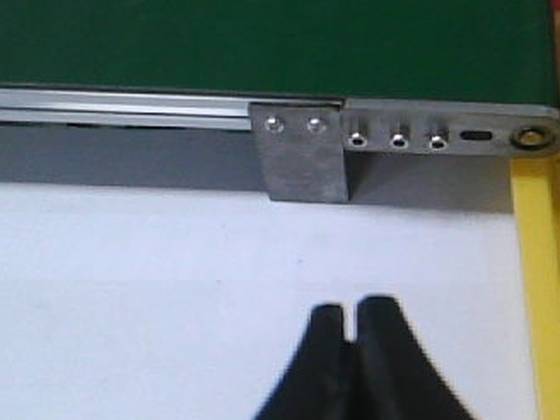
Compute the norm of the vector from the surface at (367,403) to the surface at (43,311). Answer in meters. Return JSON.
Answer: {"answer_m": 0.278}
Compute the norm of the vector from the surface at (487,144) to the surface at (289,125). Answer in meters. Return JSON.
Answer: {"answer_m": 0.072}
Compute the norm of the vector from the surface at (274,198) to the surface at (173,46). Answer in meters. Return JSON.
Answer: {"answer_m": 0.081}
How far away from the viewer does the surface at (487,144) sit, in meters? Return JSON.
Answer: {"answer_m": 0.299}
